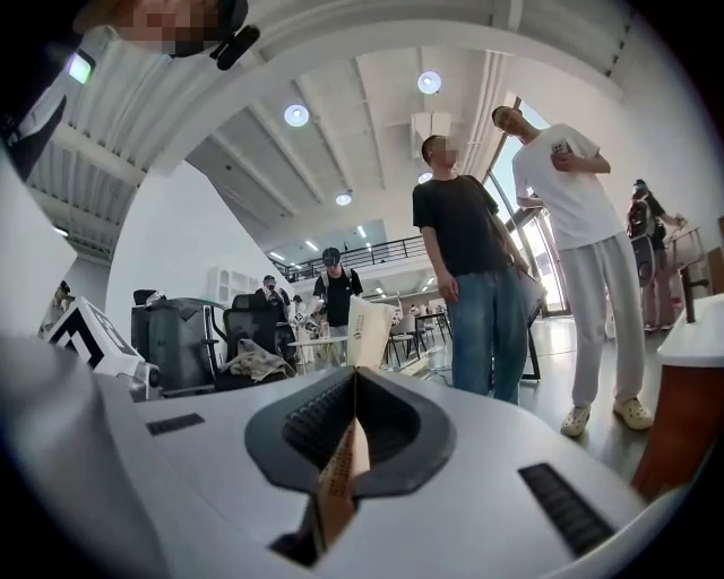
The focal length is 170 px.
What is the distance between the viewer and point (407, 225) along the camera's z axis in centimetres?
601.6

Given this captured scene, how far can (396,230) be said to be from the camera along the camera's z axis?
6098mm

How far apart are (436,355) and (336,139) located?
19.365ft

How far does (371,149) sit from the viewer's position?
450.2 cm

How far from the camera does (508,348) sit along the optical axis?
62.1 cm

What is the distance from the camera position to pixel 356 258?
6616mm

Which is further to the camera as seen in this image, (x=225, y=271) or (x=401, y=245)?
(x=401, y=245)

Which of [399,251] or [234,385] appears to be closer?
[234,385]

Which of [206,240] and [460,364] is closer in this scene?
[460,364]

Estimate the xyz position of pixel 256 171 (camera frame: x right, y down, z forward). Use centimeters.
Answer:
(-326.4, -360.7, 434.4)

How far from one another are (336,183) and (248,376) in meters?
6.355

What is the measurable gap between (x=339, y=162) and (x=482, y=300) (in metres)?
5.847

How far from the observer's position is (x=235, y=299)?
1.445m

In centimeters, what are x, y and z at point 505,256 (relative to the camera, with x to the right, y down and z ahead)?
(73.3, -14.6, 70.3)

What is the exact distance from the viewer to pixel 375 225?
6620mm

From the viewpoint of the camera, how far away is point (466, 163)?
12.276 ft

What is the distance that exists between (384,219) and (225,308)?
592.4 centimetres

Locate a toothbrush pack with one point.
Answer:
(339, 481)
